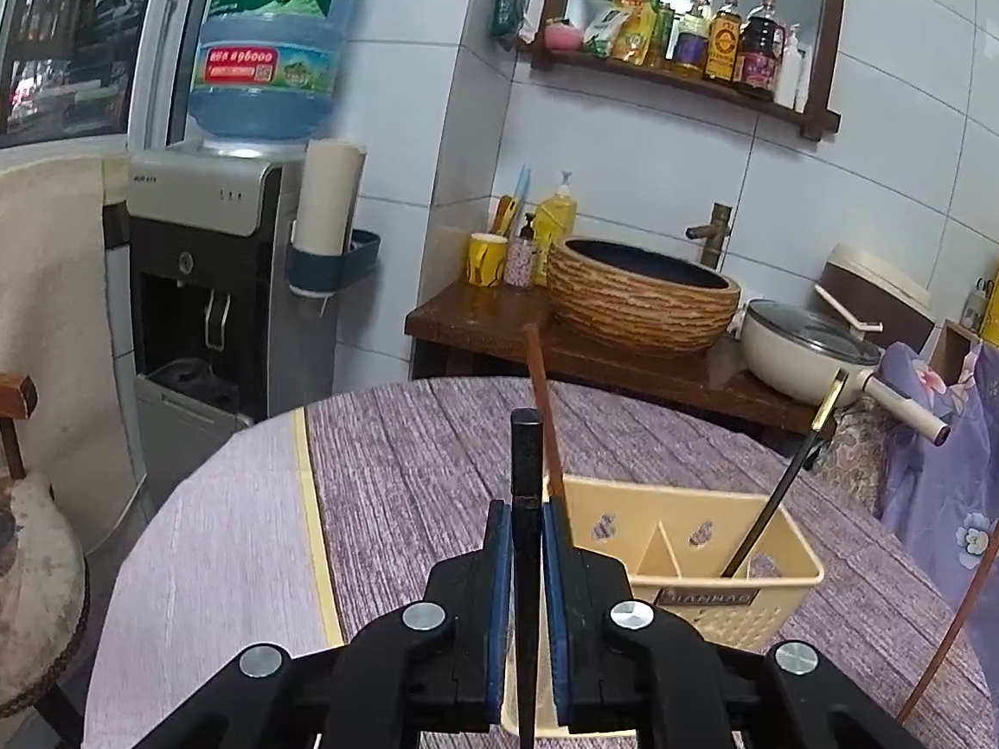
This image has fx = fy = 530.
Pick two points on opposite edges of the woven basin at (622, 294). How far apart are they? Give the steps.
True size ≈ 33.9 cm
Edge pixels: (547, 276), (728, 322)
Apparent size = √((728 - 547)² + (322 - 276)²) = 187 px
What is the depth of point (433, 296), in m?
1.020
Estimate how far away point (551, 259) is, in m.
0.968
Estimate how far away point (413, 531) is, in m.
0.416
